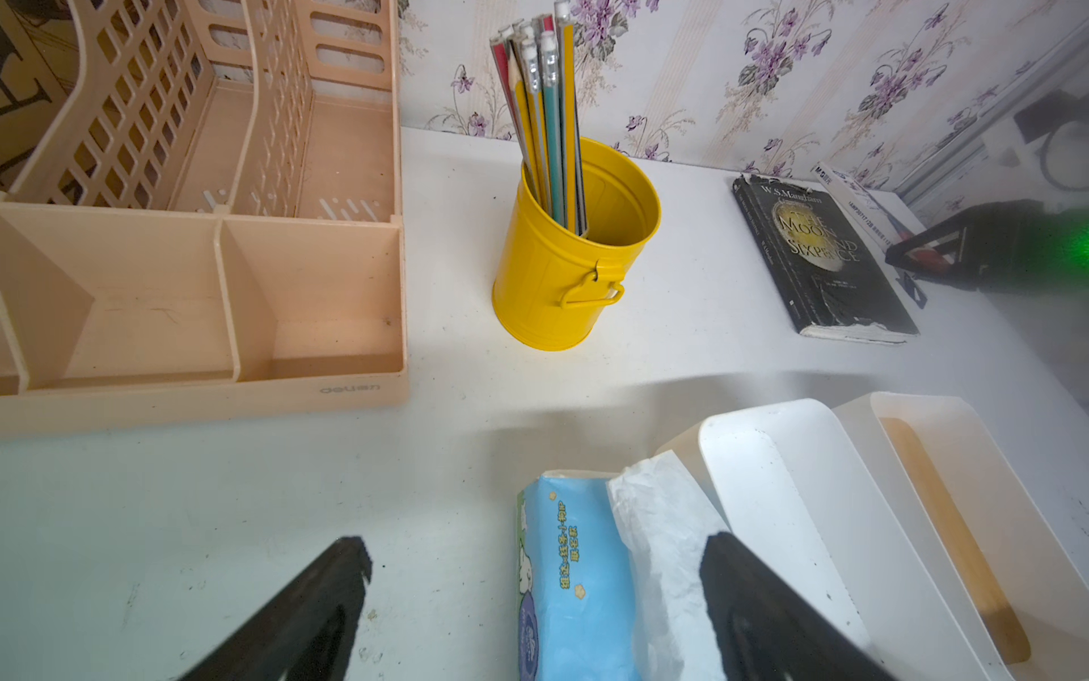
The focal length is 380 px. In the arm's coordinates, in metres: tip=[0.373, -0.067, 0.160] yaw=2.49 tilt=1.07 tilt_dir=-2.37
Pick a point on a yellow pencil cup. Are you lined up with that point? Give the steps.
Yellow pencil cup: at (561, 273)
Going straight down, the gripper lands at: (471, 583)
Gap right in the picture ≈ 0.032 m
Gap up in the picture ≈ 0.150 m
Picture right, in the arm's axes = (cos(yaw), sin(yaw)) = (cos(2.49), sin(2.49)) = (-0.795, 0.606)
Picture up, in the arm's axes = (-sin(yaw), cos(yaw)) = (-0.606, -0.795)
Move = gap right × picture right + gap up × picture up = 0.032 × (-0.795, 0.606) + 0.150 × (-0.606, -0.795) = (-0.116, -0.100) m
New position = tip + move = (0.373, -0.067) + (-0.116, -0.100) = (0.257, -0.167) m
Length of the move = √((-0.116)² + (-0.100)²) = 0.153 m
Lined up (within 0.02 m)? 0.153 ≥ 0.02, so no
